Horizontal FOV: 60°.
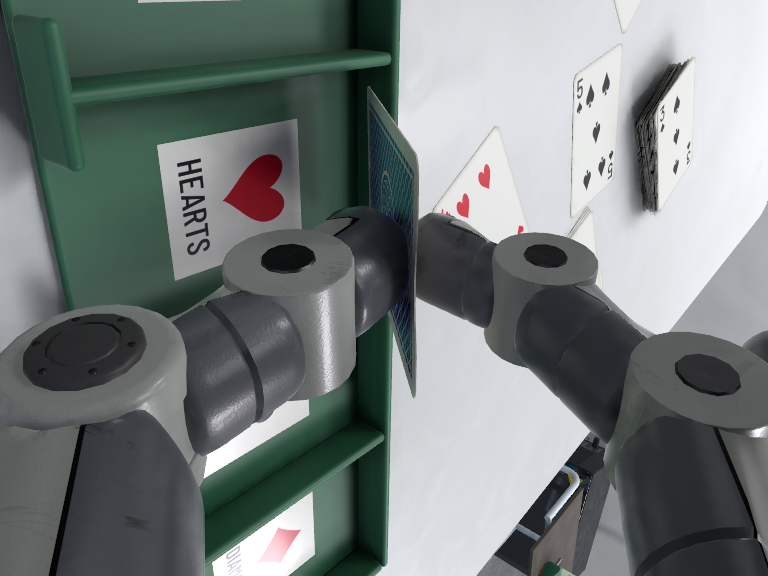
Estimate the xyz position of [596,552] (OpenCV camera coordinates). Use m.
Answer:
(1.272, 1.583, 3.990)

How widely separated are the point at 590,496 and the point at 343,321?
2162 mm

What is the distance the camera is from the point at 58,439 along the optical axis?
8.7 centimetres

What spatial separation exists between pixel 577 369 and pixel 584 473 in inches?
82.91

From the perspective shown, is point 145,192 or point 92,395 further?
point 145,192

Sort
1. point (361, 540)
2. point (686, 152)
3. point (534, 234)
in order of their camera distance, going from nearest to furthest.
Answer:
point (534, 234)
point (361, 540)
point (686, 152)

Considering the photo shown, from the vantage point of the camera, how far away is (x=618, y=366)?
0.11 m

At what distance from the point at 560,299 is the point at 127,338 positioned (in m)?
0.08

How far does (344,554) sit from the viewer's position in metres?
0.31

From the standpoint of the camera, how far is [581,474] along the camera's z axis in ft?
6.78

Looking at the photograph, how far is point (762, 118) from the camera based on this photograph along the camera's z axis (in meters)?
0.69

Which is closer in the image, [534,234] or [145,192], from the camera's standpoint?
[534,234]

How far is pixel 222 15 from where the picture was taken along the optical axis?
0.18 m

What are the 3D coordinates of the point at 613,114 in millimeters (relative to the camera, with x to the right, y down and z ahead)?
(139, -105, 403)

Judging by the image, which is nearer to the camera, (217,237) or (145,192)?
(145,192)

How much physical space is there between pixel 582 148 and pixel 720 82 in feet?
0.80

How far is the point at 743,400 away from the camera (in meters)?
0.10

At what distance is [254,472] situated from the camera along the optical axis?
9.74 inches

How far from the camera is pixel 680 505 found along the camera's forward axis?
0.282ft

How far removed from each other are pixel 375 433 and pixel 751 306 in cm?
298.2

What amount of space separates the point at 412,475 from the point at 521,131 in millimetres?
183

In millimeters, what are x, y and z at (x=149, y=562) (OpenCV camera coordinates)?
(-27, 32, 77)

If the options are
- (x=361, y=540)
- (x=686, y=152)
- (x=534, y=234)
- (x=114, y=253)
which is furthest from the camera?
(x=686, y=152)
